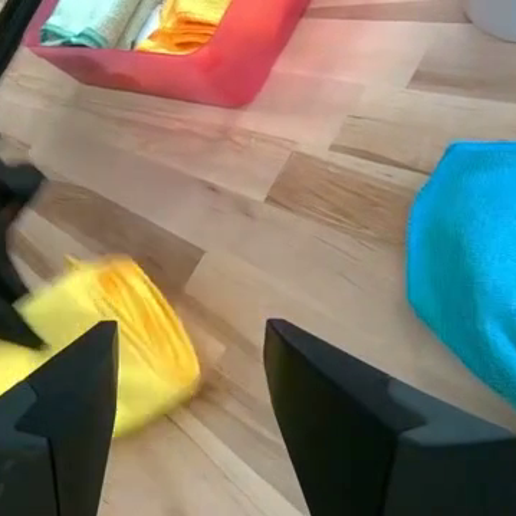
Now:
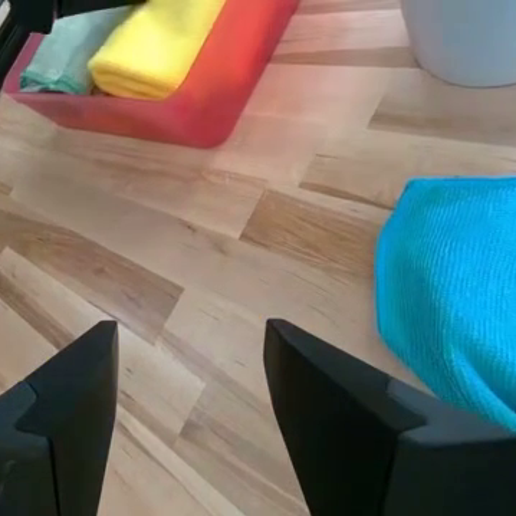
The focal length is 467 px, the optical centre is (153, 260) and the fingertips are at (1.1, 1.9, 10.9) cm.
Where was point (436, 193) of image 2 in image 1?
[479, 158]
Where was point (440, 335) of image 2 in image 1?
[474, 305]
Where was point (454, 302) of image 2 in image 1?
[493, 271]
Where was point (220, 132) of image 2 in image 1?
[248, 91]
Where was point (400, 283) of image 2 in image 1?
[434, 251]
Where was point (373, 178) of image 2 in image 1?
[410, 141]
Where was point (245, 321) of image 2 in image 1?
[268, 286]
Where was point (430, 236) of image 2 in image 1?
[470, 203]
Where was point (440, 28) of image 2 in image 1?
out of view
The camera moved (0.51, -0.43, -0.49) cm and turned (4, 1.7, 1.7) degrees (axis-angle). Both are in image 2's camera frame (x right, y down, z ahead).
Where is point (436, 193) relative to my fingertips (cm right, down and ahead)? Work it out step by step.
In image 1: (479, 158)
Lens distortion: small, but there's too little parallax to triangulate reliably
Depth: about 23.3 cm
Right of the camera: about 14.3 cm
Down from the camera: about -3.4 cm
Offset = (right, down, depth) - fingertips = (14.3, -3.4, 23.3) - (1.1, 1.9, 10.9) = (13.2, -5.3, 12.4) cm
Between the fingers? no
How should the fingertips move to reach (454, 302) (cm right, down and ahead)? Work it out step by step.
In image 1: (493, 271)
Lens distortion: small
Corrected for the turn = (493, 271) rotated by (-4, -1.7, -1.7) degrees = (474, 293)
Shift in x = 474 - 454 = 20 px
Pixels from centre = 474 - 153 = 321 px
Depth = (focal length * move right - pixels from centre * move ahead) / shift = (467 * 0.51 - 321 * (-0.49)) / 20 = (238.17 - (-157.29)) / 20 = 395.46 / 20 = 19.8 cm
Right of the camera = (x - centre x) * depth / focal length = (454 - 153) * 19.8 / 467 = 12.8 cm
Down from the camera = (y - centre y) * depth / focal length = (302 - 260) * 19.8 / 467 = 1.8 cm
Offset = (right, down, depth) - fingertips = (12.8, 1.8, 19.8) - (1.1, 1.9, 10.9) = (11.7, -0.1, 8.9) cm
Between the fingers? no
